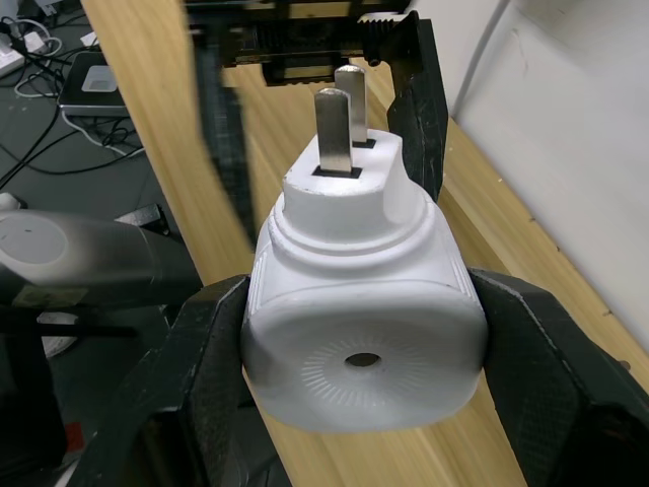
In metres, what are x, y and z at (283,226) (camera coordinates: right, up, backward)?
(-0.009, 0.003, -0.086)

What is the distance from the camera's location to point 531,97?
0.318 metres

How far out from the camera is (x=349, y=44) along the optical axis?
15.8 cm

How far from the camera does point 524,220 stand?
362mm

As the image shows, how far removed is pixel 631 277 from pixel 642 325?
0.145 ft

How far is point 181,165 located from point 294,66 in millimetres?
247

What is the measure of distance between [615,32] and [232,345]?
0.965 feet

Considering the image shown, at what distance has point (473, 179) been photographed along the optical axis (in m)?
0.377

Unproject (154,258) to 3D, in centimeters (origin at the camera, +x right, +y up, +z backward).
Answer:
(-20.1, -2.1, -46.4)

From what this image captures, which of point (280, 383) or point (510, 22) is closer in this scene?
point (280, 383)

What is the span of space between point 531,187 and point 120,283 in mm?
420

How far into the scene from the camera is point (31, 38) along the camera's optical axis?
120.4 cm

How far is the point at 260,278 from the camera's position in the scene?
0.090m

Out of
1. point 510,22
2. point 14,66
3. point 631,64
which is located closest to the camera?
point 631,64

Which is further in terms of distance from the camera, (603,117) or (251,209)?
(603,117)

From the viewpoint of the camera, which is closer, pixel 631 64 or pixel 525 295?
pixel 525 295

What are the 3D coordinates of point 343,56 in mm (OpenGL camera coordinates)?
(7, 76, -162)

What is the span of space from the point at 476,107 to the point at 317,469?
34.5 cm

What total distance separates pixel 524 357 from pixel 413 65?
0.114 metres

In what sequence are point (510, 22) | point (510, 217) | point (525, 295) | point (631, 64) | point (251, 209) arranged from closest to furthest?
point (525, 295) < point (251, 209) < point (631, 64) < point (510, 22) < point (510, 217)

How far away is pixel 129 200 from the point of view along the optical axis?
104.2cm

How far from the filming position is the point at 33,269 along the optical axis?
339 millimetres

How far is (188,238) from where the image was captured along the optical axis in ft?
1.133
